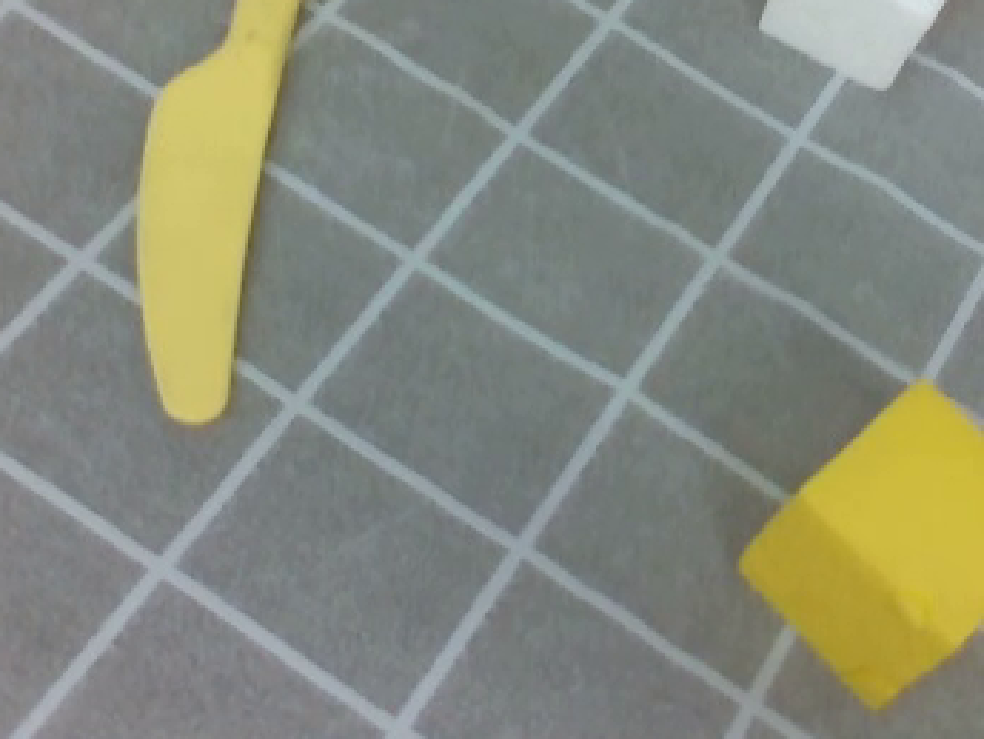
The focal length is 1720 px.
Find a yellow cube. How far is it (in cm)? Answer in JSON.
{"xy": [897, 552], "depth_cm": 28.0}
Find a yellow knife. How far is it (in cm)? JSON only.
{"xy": [212, 112], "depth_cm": 33.5}
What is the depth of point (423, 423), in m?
0.313
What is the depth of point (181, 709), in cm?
27.8
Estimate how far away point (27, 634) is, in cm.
27.9
